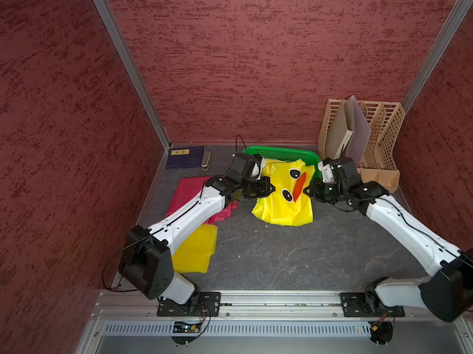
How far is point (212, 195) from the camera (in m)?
0.554
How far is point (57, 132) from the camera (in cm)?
60.6
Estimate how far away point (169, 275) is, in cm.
46.0
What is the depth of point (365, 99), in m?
1.063
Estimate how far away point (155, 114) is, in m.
1.093
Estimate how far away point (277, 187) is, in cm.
82.2
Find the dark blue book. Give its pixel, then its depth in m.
(190, 157), 1.151 m
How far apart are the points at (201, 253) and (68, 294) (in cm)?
38.7
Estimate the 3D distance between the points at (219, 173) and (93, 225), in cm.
52.5
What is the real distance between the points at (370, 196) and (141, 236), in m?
0.515
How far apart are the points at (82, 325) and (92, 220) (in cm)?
32.1
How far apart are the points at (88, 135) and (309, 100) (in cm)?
86.3
